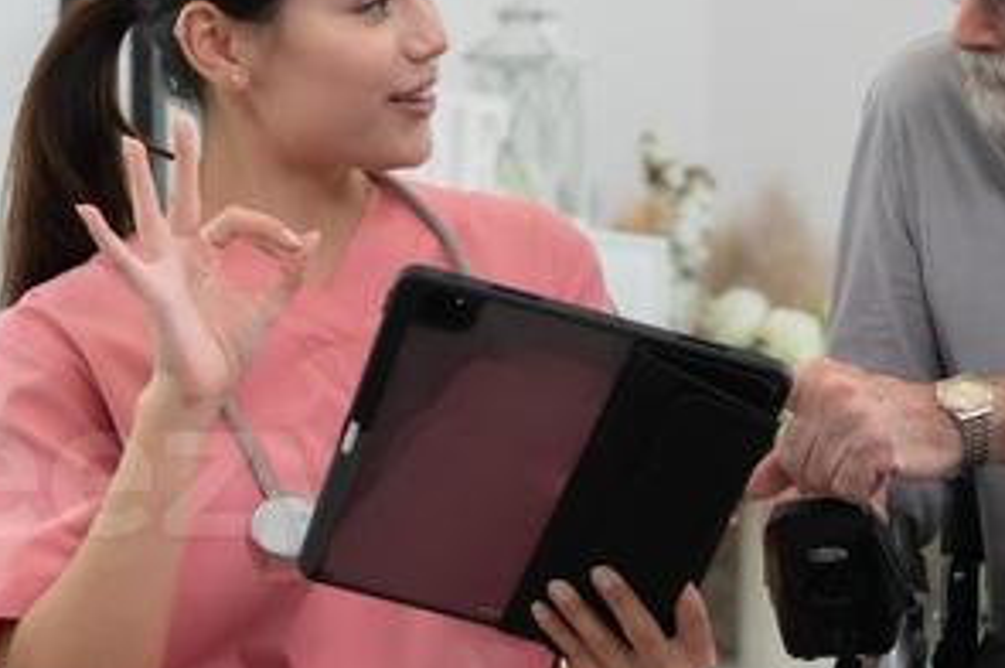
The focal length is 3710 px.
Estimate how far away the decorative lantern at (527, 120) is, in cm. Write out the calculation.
Endpoints: (507, 4), (564, 213)
Actual size: about 26.0 cm
Size in pixels = sqrt((564 - 507)^2 + (213 - 4)^2) = 217 px
Depth = focal length * actual size / size in pixels = 3710 * 26.0 / 217 = 444.5 cm
